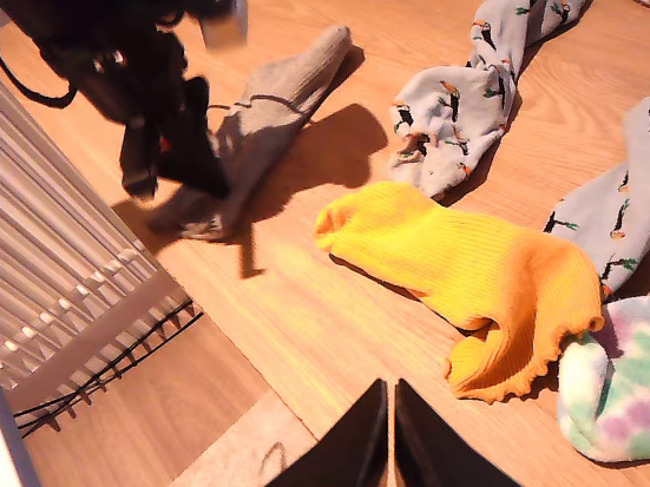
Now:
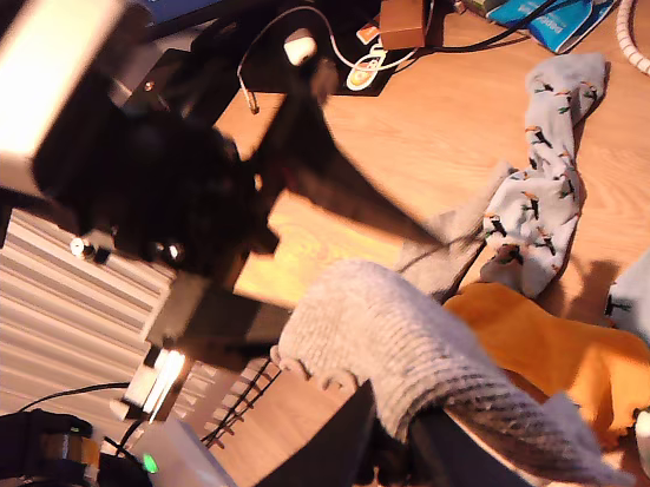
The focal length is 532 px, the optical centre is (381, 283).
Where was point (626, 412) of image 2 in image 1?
[552, 337]
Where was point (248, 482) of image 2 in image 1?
[91, 461]
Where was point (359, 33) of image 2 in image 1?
out of view
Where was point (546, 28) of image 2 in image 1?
out of view
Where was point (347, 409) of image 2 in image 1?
on the gripper
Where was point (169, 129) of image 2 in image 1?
moved
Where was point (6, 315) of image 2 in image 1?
out of view
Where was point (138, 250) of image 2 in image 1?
moved
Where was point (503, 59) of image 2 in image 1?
out of view
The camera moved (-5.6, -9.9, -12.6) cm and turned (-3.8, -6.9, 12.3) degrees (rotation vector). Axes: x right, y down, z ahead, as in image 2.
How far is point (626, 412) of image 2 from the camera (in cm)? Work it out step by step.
Match in image 1: (552, 337)
Lens distortion: small
With the camera's turn undone = (552, 337) rotated by (3.8, 6.9, -12.3) degrees = (629, 257)
Disparity in y = 257 - 412 = -155 px
Pixels from centre = 257 - 283 = -26 px
Depth = (focal length * move down - pixels from centre * move ahead) / disparity = (532 * (-9.9) - (-26) * (-12.6)) / (-155) = (-5266.8 - 327.6) / (-155) = -5594.4 / (-155) = 36.1 cm
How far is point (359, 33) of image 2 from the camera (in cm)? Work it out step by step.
Match in image 1: out of view, so can't triangulate
Depth by eye: about 73.0 cm
